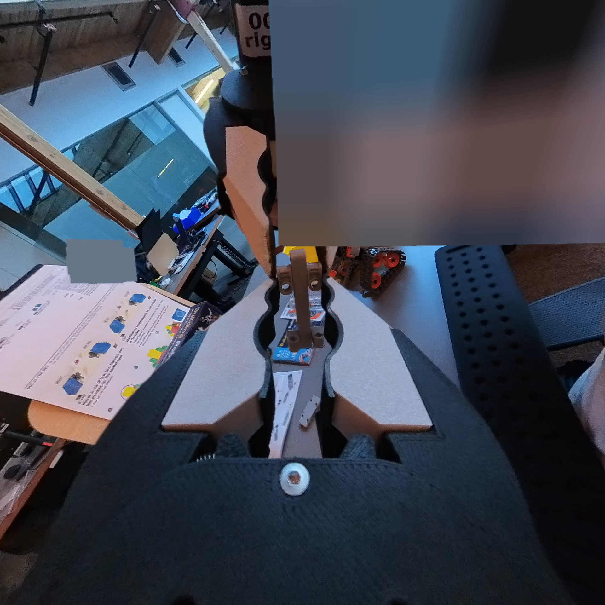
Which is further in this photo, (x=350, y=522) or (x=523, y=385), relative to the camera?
(x=523, y=385)

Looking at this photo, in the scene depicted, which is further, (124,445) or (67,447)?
(67,447)

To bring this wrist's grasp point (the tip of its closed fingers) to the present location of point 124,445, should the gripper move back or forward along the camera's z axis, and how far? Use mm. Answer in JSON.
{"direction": "back", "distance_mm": 93}

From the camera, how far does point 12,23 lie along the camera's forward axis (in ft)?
10.077

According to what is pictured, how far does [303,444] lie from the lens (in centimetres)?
45.5

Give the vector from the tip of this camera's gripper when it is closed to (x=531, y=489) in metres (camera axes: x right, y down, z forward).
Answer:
(0.227, 0.199, 0.098)

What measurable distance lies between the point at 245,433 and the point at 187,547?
0.098ft

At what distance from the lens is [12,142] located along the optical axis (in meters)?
2.347

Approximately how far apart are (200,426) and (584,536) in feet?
1.154

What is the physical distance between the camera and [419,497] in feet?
0.156

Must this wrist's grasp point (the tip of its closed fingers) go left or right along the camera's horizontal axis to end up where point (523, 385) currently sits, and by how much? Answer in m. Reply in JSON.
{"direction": "right", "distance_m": 0.263}

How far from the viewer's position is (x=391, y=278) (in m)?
0.555

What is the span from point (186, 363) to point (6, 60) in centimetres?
600.4

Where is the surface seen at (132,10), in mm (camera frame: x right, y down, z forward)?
(-3057, -5255, 4564)

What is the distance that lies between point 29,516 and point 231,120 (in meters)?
1.845

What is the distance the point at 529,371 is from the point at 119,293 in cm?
74.3

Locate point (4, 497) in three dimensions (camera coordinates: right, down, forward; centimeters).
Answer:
(-138.9, 90.8, 118.3)

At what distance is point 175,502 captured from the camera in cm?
4.7

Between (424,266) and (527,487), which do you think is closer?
(527,487)

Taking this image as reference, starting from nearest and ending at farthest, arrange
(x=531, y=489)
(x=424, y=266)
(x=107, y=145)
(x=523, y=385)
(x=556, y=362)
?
(x=531, y=489)
(x=523, y=385)
(x=424, y=266)
(x=556, y=362)
(x=107, y=145)

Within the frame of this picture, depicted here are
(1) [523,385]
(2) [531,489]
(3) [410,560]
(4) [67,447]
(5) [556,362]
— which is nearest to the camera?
(3) [410,560]

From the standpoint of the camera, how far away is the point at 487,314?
0.372 metres

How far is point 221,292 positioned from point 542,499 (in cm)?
320.2

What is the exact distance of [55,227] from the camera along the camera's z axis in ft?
11.665

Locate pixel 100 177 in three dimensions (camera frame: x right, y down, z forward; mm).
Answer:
(-3304, -2043, 4161)

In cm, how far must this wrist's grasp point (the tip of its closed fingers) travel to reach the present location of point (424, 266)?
45.6

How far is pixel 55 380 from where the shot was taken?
45.0 cm
